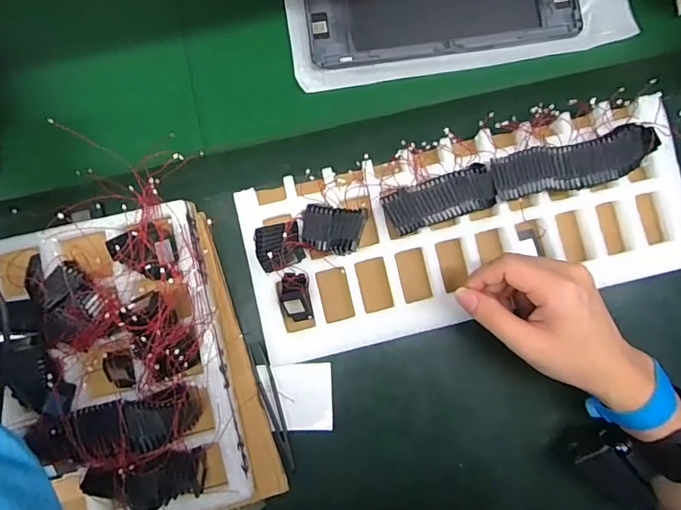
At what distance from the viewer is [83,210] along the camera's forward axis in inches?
16.06

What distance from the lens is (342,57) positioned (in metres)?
0.433

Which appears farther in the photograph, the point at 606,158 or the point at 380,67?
the point at 380,67

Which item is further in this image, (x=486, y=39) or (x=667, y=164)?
(x=486, y=39)

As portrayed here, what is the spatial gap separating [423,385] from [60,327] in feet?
0.996

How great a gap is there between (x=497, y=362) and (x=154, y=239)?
0.306 meters

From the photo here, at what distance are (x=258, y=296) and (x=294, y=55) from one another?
0.748 feet

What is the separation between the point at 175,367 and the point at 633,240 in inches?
15.55

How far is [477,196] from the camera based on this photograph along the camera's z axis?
0.377m

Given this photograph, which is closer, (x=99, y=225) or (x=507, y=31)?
(x=99, y=225)

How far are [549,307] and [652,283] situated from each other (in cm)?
14.6

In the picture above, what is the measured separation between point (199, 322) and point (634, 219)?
372 mm

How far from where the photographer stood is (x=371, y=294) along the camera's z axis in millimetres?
400

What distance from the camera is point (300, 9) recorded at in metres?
0.436

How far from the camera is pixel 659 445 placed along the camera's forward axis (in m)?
0.338

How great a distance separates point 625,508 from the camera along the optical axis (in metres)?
0.386

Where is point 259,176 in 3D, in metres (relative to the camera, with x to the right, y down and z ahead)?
(-0.074, -0.072, 0.418)

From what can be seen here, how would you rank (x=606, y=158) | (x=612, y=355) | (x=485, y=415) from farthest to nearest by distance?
(x=485, y=415)
(x=606, y=158)
(x=612, y=355)

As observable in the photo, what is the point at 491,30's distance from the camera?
0.437 meters

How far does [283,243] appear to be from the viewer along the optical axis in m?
0.373

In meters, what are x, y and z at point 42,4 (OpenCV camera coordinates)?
(-0.293, -0.246, 0.447)

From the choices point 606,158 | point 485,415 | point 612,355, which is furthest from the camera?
point 485,415

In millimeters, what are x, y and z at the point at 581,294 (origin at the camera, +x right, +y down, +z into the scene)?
(165, 27, 319)
